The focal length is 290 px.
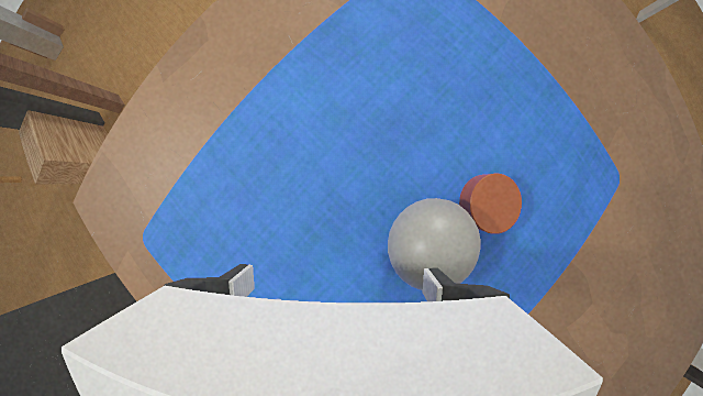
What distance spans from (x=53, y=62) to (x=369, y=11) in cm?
262.6

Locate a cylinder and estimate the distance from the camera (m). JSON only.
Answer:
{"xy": [492, 201], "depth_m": 0.204}

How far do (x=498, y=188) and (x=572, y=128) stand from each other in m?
0.126

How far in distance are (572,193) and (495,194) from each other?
0.357 feet

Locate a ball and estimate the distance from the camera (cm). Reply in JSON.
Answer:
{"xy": [433, 241], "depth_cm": 16.8}

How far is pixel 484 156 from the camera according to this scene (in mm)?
228

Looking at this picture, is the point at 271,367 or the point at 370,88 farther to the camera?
the point at 370,88

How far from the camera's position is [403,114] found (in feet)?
0.750

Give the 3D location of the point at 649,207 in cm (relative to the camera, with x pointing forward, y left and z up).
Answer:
(22.4, -37.2, -1.2)

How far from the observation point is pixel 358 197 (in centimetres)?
23.2

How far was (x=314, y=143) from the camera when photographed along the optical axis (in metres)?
0.231

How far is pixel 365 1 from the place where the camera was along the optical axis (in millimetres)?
225

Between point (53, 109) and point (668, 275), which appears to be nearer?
point (668, 275)

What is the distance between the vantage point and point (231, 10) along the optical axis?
0.750ft

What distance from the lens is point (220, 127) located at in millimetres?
233

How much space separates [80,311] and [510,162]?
678 millimetres

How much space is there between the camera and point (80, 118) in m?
0.987

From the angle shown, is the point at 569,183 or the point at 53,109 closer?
the point at 569,183

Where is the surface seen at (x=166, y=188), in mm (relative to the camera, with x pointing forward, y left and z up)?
(237, 176, 9)
